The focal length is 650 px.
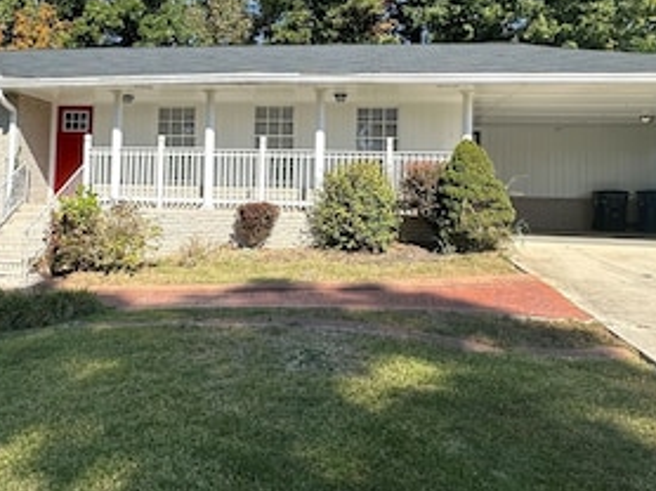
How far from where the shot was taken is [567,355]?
593 cm

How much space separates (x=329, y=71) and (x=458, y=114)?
10.5 ft

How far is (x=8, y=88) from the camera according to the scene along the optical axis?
37.6ft

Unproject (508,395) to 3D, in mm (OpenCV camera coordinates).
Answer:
(1204, 991, 4768)

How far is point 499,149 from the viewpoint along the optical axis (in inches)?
691

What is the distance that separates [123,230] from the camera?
10.6 m

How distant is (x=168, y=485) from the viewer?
3.32 meters

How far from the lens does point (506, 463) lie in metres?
3.68

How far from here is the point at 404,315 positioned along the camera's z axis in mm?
7197

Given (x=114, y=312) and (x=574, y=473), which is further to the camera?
(x=114, y=312)

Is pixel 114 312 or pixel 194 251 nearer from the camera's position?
pixel 114 312

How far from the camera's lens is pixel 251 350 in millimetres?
5642

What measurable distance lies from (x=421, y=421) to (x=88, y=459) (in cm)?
196

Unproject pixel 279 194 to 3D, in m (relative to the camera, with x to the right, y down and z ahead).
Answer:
(-0.96, -1.01, 12.32)

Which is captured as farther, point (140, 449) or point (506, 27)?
point (506, 27)

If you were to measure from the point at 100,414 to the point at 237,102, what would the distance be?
10215 millimetres

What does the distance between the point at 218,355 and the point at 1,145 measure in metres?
8.76

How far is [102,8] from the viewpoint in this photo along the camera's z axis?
25.1m

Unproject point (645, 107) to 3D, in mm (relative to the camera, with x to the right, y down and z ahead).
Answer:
(6719, -3039, 14464)

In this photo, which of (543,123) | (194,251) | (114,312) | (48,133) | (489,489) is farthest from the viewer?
(543,123)

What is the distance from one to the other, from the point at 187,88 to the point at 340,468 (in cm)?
1003

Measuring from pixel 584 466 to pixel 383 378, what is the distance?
5.20 feet

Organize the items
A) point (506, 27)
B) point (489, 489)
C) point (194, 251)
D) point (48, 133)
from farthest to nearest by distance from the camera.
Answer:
point (506, 27) > point (48, 133) > point (194, 251) > point (489, 489)
